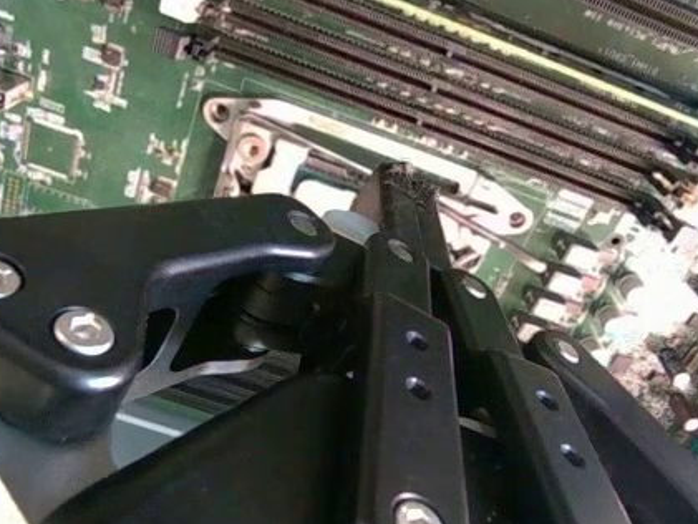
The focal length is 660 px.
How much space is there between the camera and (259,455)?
72 millimetres

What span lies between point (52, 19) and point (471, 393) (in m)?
0.152

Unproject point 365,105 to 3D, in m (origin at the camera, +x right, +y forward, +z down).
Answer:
(0.005, 0.180, -0.043)

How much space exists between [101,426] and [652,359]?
0.662 feet

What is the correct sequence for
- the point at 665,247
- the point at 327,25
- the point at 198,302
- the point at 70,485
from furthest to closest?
the point at 665,247, the point at 327,25, the point at 198,302, the point at 70,485

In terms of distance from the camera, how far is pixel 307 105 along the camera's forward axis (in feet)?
0.607

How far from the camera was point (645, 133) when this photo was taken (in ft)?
0.592

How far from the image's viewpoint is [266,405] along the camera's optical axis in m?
0.080

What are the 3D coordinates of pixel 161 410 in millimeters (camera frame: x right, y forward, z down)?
(-70, 246, 56)

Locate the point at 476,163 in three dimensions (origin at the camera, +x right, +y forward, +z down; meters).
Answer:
(0.037, 0.192, -0.029)

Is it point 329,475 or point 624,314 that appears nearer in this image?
point 329,475

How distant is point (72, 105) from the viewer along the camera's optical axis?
0.620ft

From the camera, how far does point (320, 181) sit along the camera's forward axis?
189 millimetres

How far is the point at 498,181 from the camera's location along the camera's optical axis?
195 mm

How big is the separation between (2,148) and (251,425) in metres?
0.162

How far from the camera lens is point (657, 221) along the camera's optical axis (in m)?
0.183

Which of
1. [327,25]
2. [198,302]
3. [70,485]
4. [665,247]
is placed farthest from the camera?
[665,247]

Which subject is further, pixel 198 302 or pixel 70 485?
pixel 198 302

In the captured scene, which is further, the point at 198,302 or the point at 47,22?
the point at 47,22

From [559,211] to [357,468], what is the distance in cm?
14.9

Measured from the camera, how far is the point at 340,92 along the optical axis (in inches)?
7.06

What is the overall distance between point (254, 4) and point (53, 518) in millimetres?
144

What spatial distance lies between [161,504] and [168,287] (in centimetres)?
3.4
